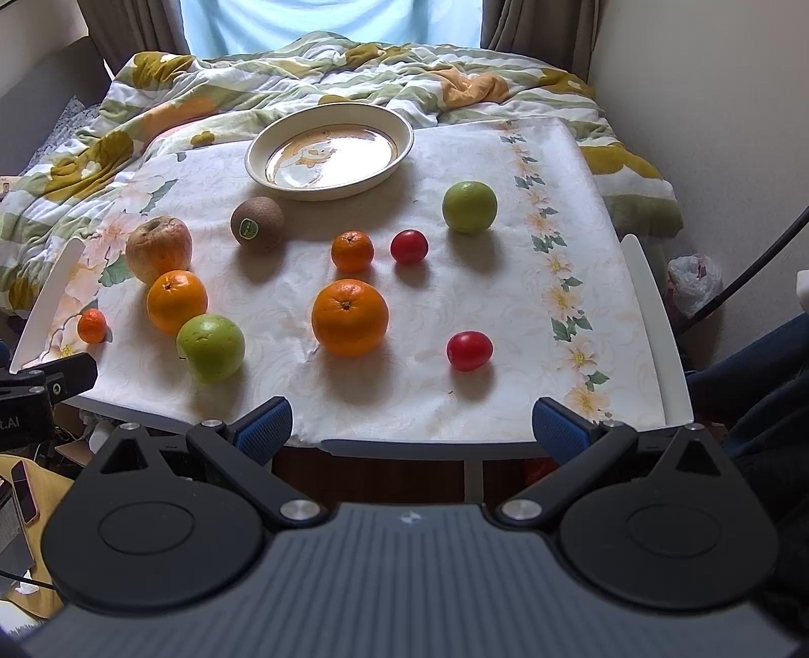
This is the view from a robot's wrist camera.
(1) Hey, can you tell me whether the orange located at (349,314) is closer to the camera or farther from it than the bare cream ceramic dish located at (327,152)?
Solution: closer
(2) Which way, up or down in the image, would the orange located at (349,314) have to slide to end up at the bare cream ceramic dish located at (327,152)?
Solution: up
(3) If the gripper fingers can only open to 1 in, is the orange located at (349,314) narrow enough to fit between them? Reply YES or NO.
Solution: NO
